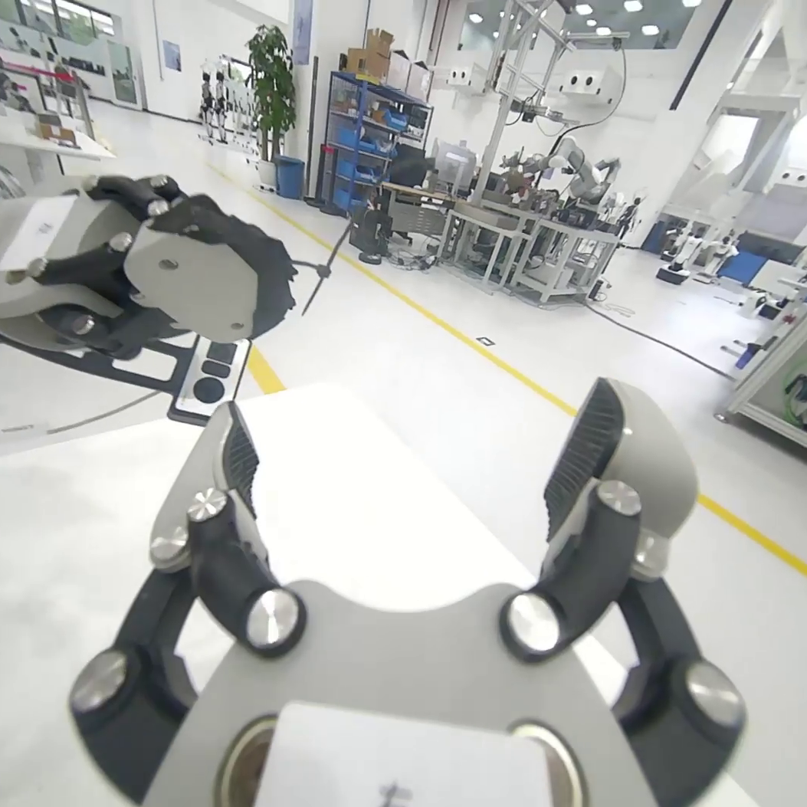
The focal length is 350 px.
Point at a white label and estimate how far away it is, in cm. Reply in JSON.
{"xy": [330, 757], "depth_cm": 4.2}
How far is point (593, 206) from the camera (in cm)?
349.6
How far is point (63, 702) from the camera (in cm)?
24.0
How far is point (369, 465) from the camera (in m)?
0.491
